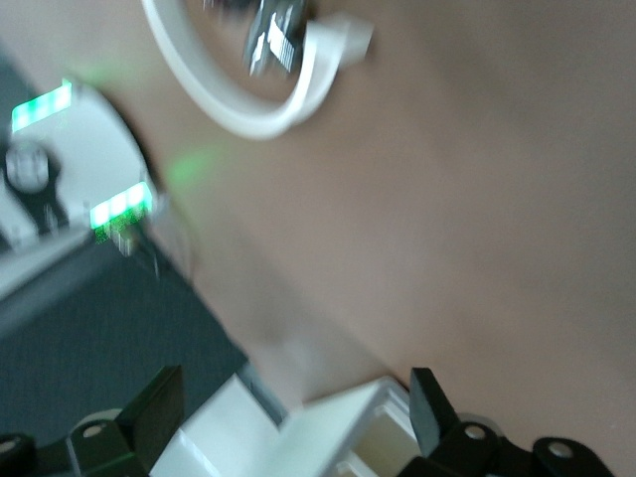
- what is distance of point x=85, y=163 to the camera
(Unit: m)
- 0.451 meters
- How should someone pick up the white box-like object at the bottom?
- Grip it gently by one wall.
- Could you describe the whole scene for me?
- A blurry, tilted view shows a plain brownish surface with a white curved band near the top and a rounded white device with glowing green lights at the left. A dark grey surface fills the lower left, a white open box-like object sits at the bottom, and black gripper parts show in both lower corners.
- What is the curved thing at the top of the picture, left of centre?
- It is a smooth white curved band, shaped like part of a ring.
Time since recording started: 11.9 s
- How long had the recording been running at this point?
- 11.9 seconds
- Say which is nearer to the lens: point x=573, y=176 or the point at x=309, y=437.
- point x=573, y=176
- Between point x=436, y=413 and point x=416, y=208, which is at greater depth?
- point x=416, y=208
